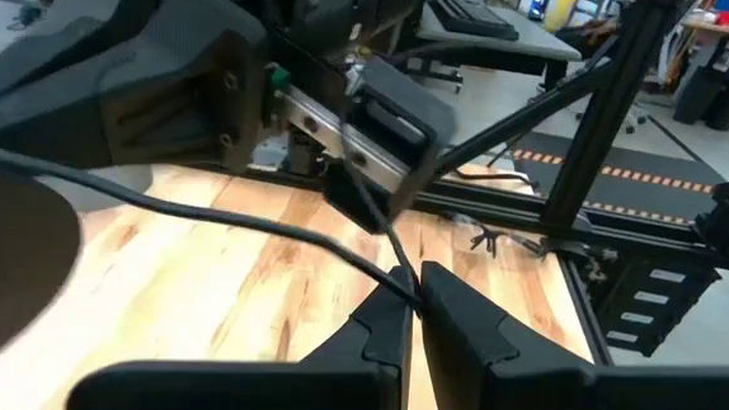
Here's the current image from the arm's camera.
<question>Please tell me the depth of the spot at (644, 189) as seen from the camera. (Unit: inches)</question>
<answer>Approximately 88.5 inches.</answer>
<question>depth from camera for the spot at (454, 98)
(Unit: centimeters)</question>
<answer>It's about 319.3 centimeters away.</answer>
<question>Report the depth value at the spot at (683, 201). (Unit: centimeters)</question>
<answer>Its depth is about 222.0 centimeters.</answer>
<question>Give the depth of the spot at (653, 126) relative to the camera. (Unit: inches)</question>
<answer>I'd estimate 130.0 inches.</answer>
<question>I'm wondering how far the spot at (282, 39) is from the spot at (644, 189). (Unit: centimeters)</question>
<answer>It's about 265.1 centimeters.</answer>
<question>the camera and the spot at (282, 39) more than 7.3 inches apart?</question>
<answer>no</answer>
